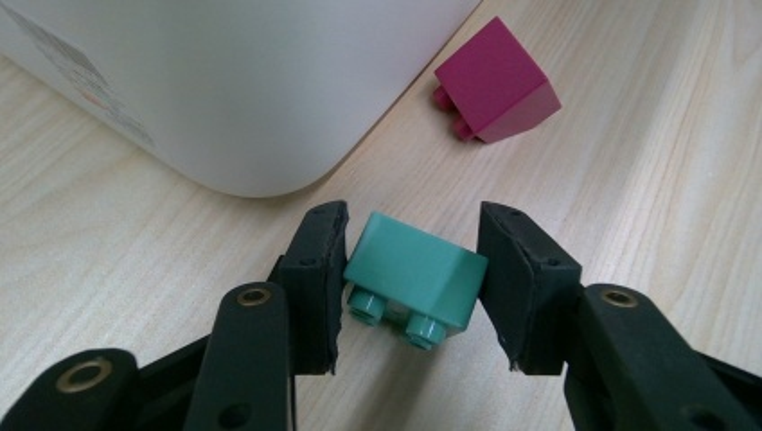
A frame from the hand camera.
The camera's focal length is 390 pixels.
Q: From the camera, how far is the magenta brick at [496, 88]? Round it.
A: 5 inches, roughly.
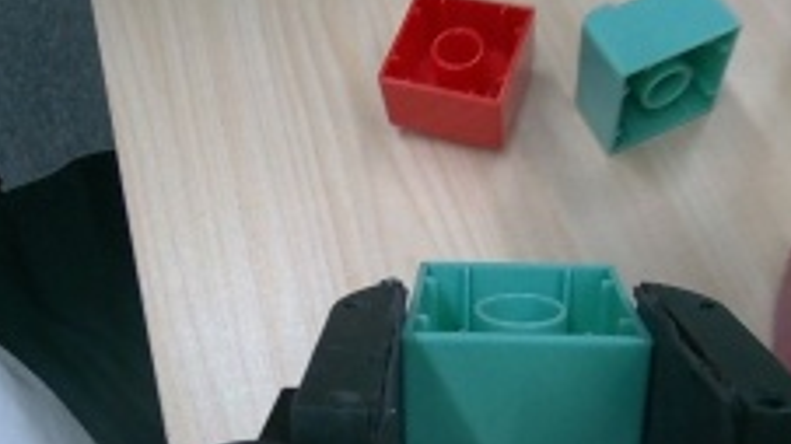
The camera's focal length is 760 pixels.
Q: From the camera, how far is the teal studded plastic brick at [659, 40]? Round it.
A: 7 inches, roughly.
